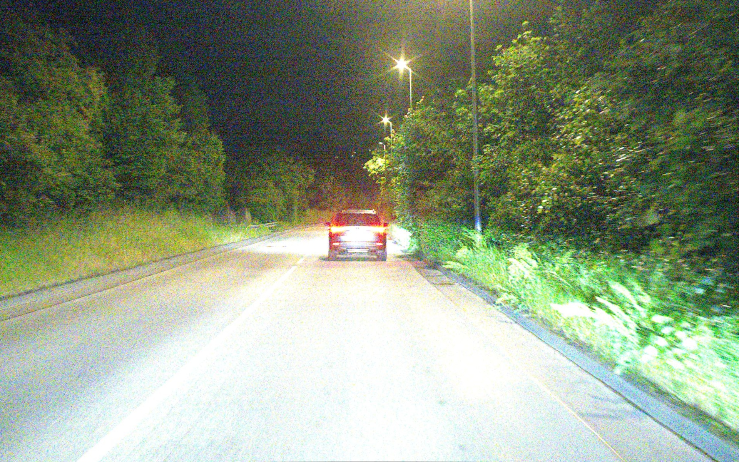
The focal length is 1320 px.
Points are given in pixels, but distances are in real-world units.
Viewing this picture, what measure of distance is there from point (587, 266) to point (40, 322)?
7.37 metres

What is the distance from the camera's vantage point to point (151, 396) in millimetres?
10887

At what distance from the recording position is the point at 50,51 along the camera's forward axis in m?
30.3

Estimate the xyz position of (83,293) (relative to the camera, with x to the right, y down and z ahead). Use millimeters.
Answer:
(-5180, 1218, 24073)

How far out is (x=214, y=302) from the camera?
22294mm

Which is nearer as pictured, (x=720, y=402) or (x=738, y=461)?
(x=738, y=461)

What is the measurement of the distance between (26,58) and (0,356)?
17.1 meters

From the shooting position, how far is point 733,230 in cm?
845

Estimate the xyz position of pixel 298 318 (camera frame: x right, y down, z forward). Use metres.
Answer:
(-0.98, 1.31, 18.87)

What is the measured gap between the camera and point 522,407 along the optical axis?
1052cm

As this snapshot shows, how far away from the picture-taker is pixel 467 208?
98.6 feet

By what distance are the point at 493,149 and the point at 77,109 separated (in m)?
9.56

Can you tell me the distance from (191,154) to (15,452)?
137 ft

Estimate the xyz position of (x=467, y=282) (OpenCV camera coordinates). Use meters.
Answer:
(2.11, 1.16, 27.74)

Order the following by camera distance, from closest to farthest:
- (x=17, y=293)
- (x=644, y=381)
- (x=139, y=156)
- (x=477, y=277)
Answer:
(x=644, y=381) < (x=17, y=293) < (x=477, y=277) < (x=139, y=156)

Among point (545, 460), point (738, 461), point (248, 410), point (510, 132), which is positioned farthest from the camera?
point (510, 132)

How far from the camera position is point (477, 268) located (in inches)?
1037

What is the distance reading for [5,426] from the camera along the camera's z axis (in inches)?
364

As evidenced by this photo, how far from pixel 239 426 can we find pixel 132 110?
31.3 m

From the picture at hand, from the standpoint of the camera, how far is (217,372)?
12.4 metres

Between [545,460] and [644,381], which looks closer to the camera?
[545,460]

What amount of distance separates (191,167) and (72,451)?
42.3 meters

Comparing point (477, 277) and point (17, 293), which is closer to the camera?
point (17, 293)
